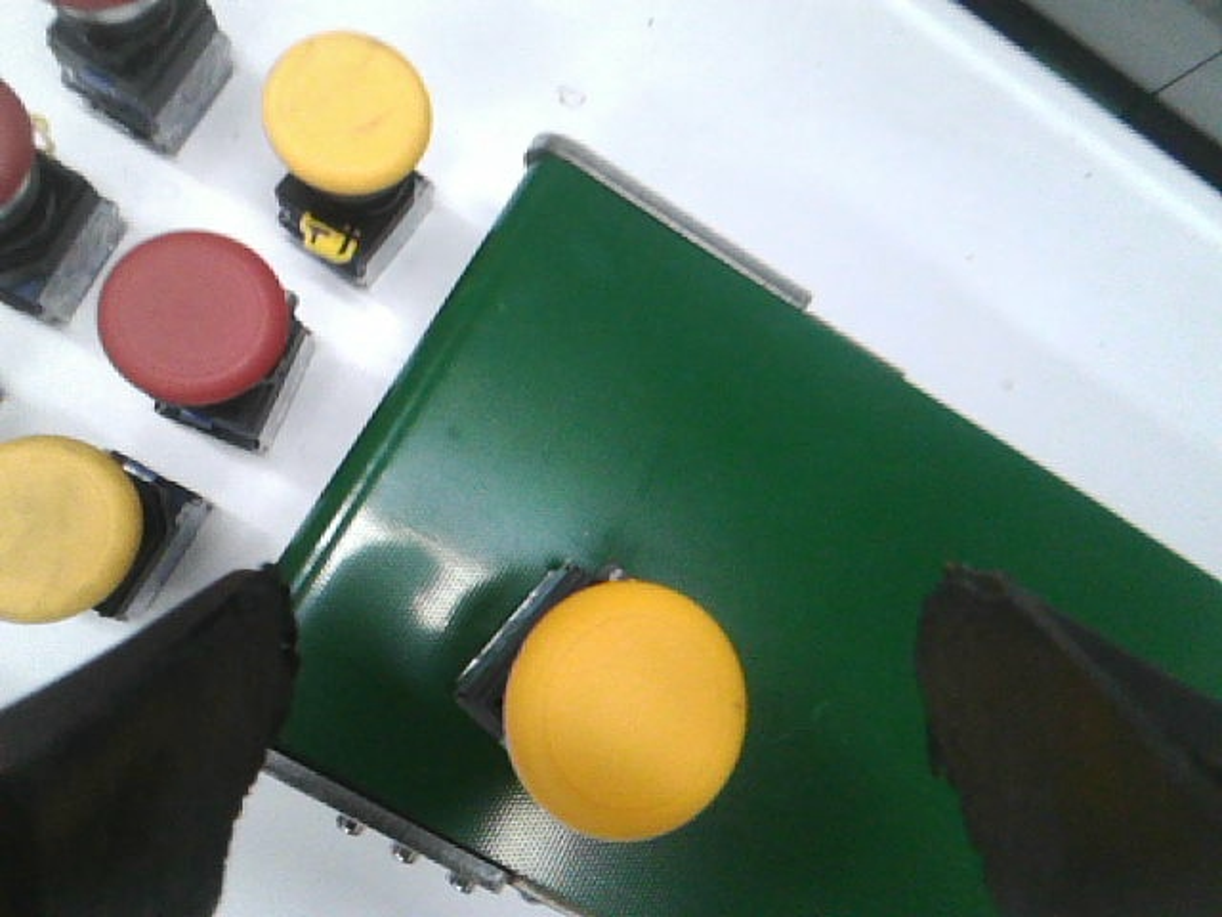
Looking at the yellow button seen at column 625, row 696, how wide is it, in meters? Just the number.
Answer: 0.040
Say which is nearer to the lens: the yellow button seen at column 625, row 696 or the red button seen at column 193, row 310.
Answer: yellow button
